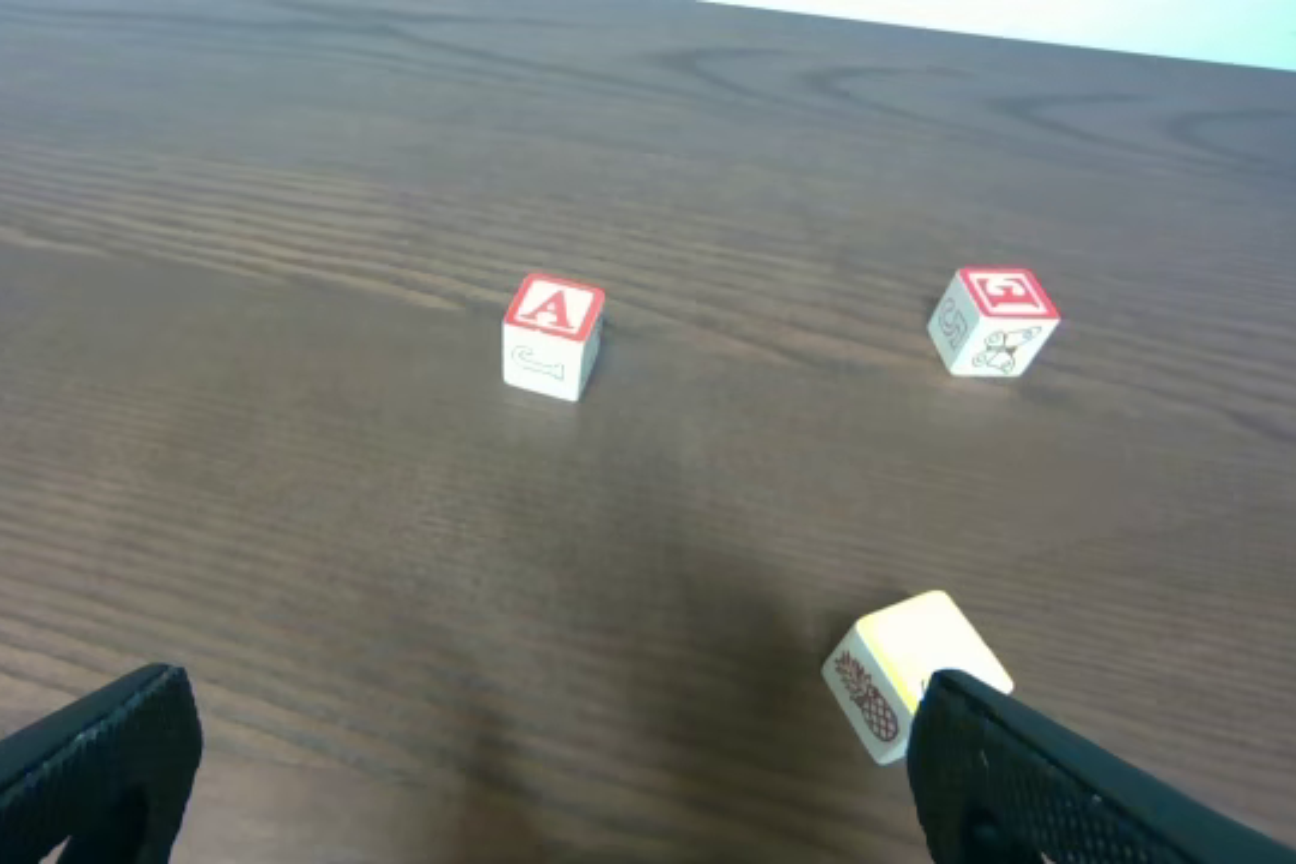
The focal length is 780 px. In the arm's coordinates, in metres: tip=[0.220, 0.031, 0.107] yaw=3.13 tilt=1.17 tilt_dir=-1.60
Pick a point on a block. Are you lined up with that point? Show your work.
Block: pixel (553, 310)
Where the gripper would land if it went straight down: below the picture
Error right in the picture ≈ 0.007 m
Error up in the picture ≈ 0.176 m
Picture right, in the arm's axes = (cos(yaw), sin(yaw)) = (cos(3.13), sin(3.13)) = (-1.000, 0.012)
Picture up, in the arm's axes = (-sin(yaw), cos(yaw)) = (-0.012, -1.000)
Move = error right · picture right + error up · picture up = 0.007 · (-1.000, 0.012) + 0.176 · (-0.012, -1.000) = (-0.009, -0.176) m
New position = tip + move = (0.220, 0.031) + (-0.009, -0.176) = (0.211, -0.145) m
Distance to move = √((-0.009)² + (-0.176)²) = 0.176 m
Lined up (within 0.02 m)? 0.176 ≥ 0.02, so no
